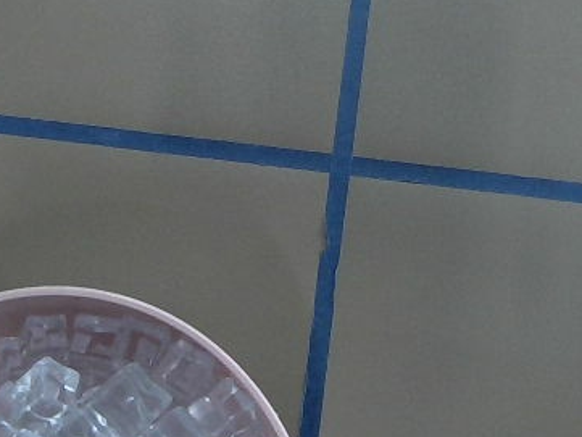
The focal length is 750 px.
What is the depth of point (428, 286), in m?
0.375
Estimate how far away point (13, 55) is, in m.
0.399
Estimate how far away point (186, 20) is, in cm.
39.5
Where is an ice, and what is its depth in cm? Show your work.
Location: (184, 370)
Endpoints: (164, 356), (208, 389)
Size in pixels = √((208 - 164)² + (389 - 356)²) = 55 px
True size ≈ 2.3 cm
Depth = focal length · true size / size in pixels = 750 · 2.3 / 55 = 31.4 cm
